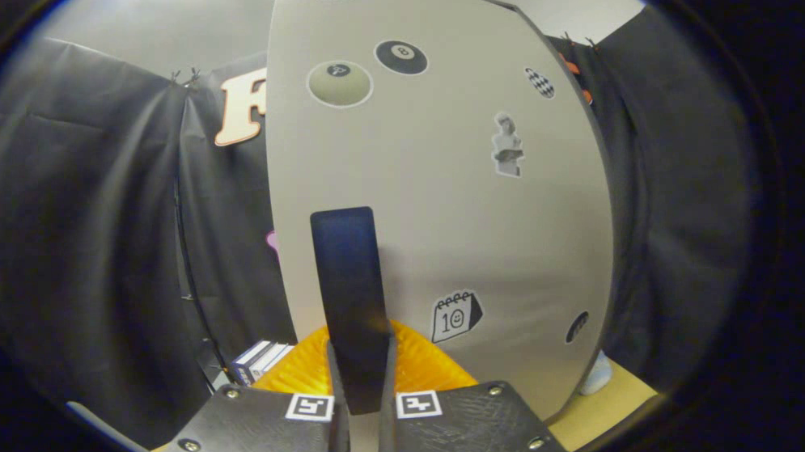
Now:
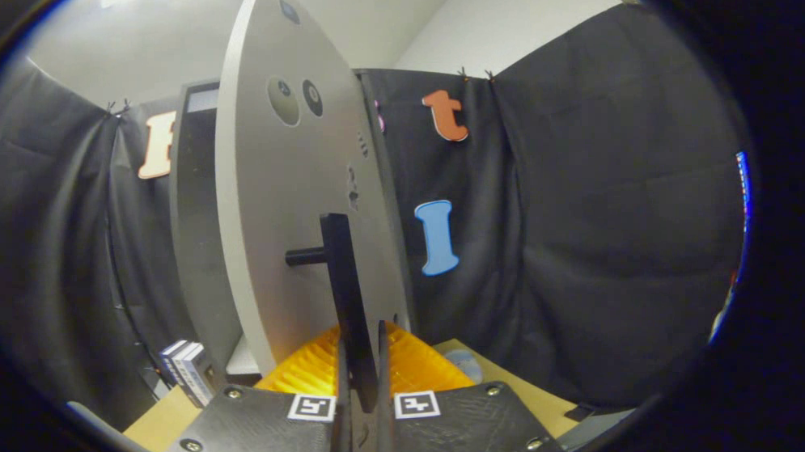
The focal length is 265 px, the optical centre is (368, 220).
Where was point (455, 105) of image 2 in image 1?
[574, 68]
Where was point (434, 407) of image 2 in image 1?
on the gripper
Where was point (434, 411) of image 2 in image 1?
on the gripper
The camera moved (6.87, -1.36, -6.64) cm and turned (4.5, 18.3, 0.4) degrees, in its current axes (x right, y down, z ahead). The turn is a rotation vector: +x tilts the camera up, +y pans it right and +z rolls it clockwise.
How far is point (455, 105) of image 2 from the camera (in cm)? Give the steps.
Match in image 1: (574, 68)
Lens distortion: too large to triangulate
Depth ≈ 42.8 cm
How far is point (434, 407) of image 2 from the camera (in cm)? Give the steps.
Match in image 1: it moves with the camera, so can't triangulate
Depth ≈ 6.0 cm
